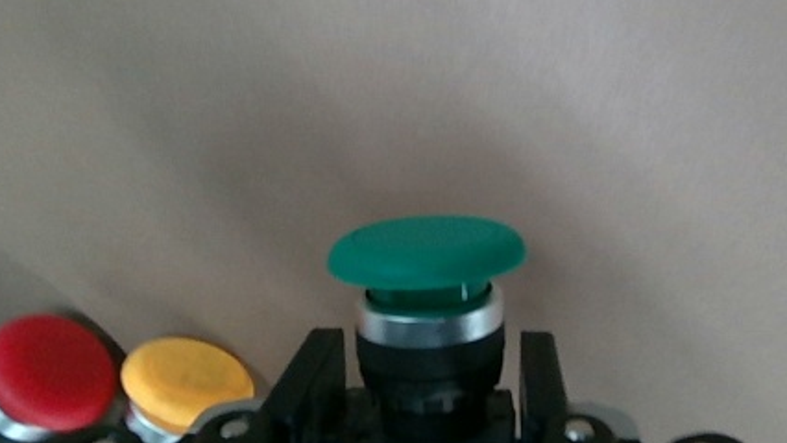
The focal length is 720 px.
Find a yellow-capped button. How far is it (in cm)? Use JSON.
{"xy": [185, 379], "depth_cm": 21.2}
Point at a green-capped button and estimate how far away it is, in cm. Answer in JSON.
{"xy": [425, 253], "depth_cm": 13.9}
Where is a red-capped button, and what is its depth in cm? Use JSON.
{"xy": [48, 368], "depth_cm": 20.5}
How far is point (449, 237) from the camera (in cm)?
14.7
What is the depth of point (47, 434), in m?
0.201
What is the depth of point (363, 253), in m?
0.139
